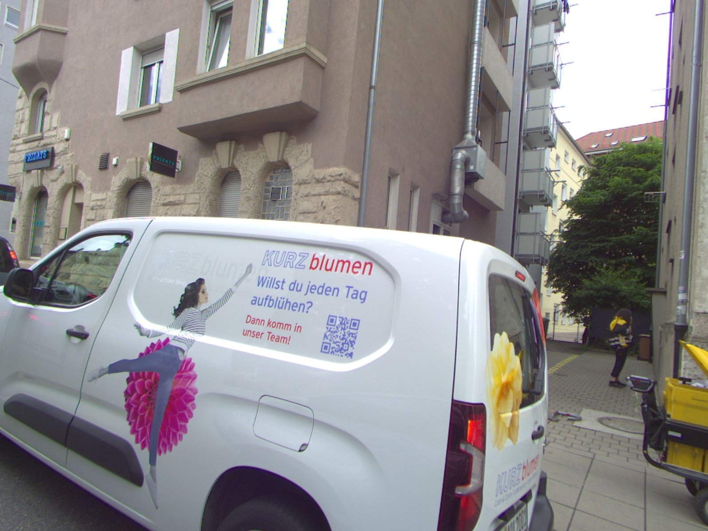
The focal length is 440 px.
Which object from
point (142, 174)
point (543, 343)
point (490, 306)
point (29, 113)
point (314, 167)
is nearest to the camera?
point (490, 306)

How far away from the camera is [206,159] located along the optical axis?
9912 millimetres

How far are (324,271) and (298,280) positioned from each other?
214 mm

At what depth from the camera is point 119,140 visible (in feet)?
39.8

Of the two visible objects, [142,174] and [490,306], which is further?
[142,174]

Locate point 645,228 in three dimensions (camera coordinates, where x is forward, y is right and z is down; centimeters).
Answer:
(2027, 1387, -170)

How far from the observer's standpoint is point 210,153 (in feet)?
32.5

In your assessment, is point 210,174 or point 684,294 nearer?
point 684,294

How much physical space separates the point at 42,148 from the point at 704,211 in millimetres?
17448

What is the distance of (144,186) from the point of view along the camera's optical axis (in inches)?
459

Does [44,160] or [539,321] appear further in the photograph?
[44,160]

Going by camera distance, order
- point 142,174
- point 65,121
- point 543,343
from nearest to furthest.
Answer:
point 543,343, point 142,174, point 65,121

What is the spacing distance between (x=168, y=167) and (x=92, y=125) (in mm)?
4752

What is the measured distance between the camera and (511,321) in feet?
5.99

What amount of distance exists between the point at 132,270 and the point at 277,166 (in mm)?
6673

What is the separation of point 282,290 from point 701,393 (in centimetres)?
409

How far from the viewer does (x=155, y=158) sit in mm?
9925

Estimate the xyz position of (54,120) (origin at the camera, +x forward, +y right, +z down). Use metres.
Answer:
(14.40, -9.52, -4.43)

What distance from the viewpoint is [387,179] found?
881cm

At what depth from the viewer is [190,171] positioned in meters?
10.3

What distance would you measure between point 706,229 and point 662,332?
534cm

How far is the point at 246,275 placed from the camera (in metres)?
2.14

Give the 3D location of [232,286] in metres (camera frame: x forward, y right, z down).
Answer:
(2.15, -0.59, 0.10)
